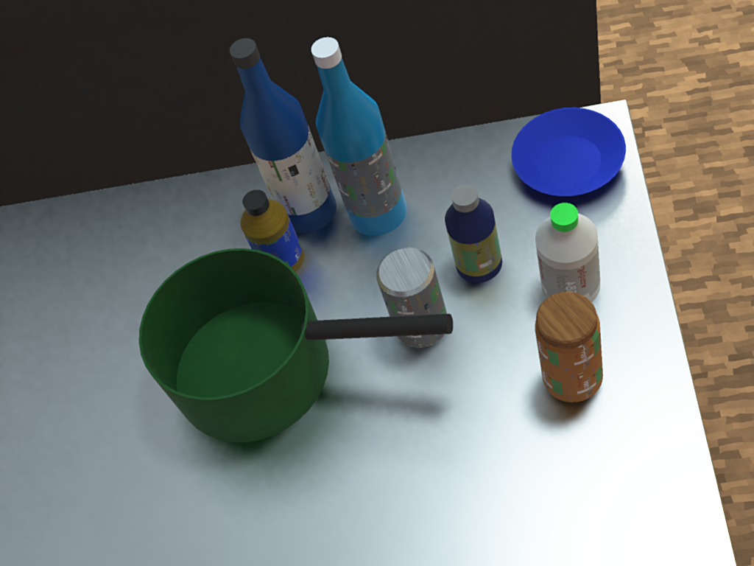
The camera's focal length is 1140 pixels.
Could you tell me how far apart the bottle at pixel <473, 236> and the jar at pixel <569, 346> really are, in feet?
approx 0.7 ft

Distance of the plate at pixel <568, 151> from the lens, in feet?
It's roughly 4.8 ft from the lens.

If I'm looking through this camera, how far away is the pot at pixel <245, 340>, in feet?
The depth is 4.6 ft.

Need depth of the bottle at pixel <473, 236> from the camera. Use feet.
4.3 ft from the camera.

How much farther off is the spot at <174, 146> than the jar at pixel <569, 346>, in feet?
It's 2.9 ft deeper.

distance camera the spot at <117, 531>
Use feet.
The depth is 4.3 ft.

